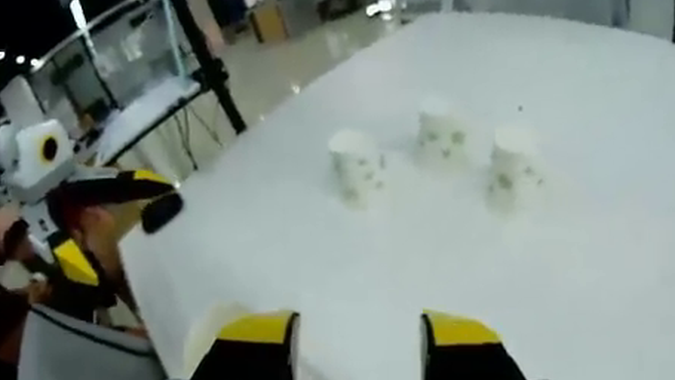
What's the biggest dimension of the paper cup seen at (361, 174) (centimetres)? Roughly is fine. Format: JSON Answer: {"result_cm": 9}
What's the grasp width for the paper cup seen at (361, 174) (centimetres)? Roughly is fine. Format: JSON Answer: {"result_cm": 6}
